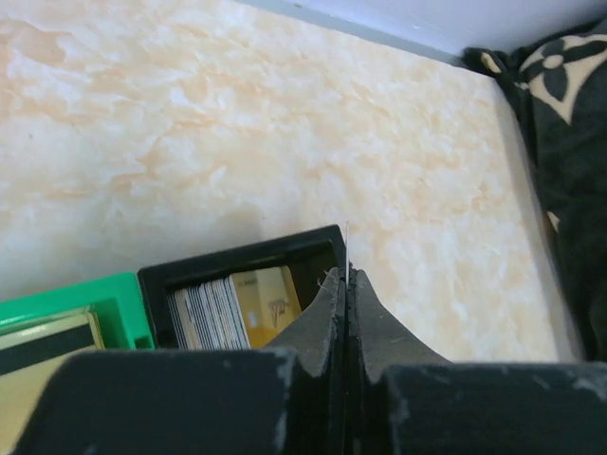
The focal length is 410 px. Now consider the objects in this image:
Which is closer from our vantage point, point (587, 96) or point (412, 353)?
point (412, 353)

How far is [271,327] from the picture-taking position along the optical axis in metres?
0.26

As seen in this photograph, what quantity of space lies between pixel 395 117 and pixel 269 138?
147mm

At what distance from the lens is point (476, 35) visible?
0.48m

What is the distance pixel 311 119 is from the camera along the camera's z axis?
37.1 cm

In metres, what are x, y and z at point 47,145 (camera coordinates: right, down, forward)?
(-0.161, -0.052, 0.277)

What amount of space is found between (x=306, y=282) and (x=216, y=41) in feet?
0.71

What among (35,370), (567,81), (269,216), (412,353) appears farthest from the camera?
(567,81)

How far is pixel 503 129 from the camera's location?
0.50 m

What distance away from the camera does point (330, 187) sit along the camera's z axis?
36.2 cm

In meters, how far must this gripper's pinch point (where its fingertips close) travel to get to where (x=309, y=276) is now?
0.14

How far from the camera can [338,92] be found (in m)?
0.39

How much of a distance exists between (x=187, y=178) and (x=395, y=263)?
194mm

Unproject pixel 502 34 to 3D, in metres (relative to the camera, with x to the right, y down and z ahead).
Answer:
(0.249, -0.242, 0.486)

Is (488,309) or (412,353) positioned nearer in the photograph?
(412,353)

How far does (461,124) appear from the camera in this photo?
0.46 meters

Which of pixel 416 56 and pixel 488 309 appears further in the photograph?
pixel 416 56

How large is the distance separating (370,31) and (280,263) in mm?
300

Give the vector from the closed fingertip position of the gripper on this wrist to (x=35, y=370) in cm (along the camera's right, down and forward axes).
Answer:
(-15.4, 5.4, 7.7)

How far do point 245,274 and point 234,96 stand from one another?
163 millimetres

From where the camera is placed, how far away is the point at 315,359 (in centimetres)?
7.4

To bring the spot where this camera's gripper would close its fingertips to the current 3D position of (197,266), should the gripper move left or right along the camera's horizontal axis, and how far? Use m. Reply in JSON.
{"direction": "left", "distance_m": 0.072}

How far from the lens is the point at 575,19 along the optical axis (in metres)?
0.46

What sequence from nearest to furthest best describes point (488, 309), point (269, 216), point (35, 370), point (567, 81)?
point (35, 370)
point (269, 216)
point (488, 309)
point (567, 81)

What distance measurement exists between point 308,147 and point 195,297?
182mm

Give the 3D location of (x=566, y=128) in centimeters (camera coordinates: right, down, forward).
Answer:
(30.4, -11.5, 44.1)

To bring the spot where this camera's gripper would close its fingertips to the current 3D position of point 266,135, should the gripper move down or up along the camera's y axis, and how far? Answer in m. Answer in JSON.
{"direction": "up", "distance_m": 0.096}
